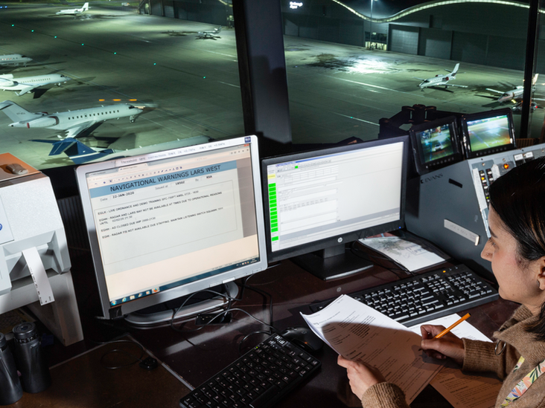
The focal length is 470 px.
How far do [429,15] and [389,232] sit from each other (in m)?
3.34

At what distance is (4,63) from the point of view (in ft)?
8.29

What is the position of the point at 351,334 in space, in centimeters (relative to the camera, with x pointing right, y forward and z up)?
(21, 123, -34)

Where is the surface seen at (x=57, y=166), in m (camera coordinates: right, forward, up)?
(-1.01, 2.30, 0.18)

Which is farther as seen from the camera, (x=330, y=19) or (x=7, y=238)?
(x=330, y=19)

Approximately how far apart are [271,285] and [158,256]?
1.35 ft

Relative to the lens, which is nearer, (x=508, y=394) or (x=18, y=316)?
(x=508, y=394)

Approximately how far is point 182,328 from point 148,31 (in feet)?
6.99

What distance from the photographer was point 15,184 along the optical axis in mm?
1112

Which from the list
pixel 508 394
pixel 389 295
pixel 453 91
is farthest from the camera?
pixel 453 91

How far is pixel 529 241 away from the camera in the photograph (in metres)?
0.76

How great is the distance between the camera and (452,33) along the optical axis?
4.71 metres

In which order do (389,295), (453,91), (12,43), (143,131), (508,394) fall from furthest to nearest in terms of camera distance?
(453,91) > (143,131) > (12,43) > (389,295) > (508,394)

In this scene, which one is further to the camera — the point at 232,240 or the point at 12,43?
the point at 12,43

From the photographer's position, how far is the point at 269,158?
1380 millimetres

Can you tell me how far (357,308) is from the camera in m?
1.33

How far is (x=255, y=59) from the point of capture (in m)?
2.19

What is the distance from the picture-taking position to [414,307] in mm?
1329

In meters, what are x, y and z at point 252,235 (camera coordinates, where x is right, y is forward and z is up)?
(-0.06, 1.42, -0.09)

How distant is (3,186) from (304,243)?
85 centimetres

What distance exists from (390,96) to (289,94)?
2.45 m

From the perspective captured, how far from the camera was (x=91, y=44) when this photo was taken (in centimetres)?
275

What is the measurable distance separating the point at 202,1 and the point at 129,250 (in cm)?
195
